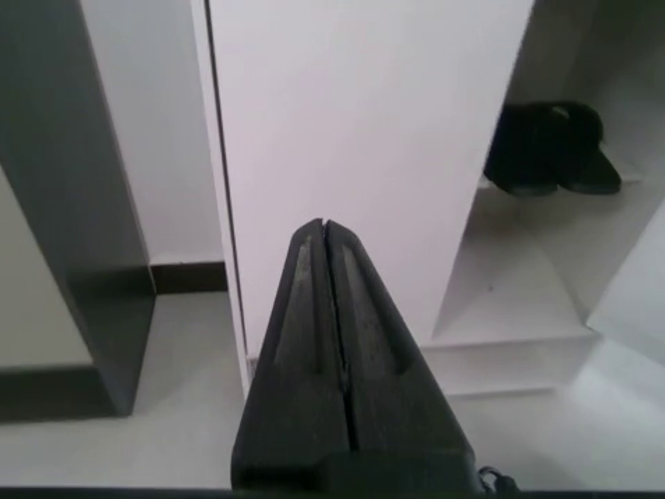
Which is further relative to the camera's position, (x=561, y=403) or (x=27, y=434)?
(x=561, y=403)

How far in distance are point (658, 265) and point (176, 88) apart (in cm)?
70.2

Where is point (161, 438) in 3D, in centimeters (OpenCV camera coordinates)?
(-26.8, 29.5, 68.2)

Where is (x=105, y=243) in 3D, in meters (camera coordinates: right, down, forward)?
(-0.339, -0.010, 0.647)

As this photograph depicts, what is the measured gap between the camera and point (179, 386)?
2.483ft

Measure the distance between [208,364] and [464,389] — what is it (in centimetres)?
43.7

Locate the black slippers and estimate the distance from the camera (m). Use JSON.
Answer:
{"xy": [554, 149], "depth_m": 0.615}

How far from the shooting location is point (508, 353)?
2.440 ft

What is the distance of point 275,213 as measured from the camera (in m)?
0.514

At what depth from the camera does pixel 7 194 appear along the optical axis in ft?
1.392

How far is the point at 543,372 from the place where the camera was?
76.1 centimetres

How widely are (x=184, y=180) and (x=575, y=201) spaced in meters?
0.634

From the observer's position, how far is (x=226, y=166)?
46.7 centimetres

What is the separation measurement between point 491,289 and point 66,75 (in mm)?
685

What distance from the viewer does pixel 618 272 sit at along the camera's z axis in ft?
2.110

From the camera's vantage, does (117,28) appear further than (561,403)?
No

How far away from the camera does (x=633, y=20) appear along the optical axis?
2.082 ft

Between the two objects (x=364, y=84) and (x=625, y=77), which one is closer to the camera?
(x=364, y=84)
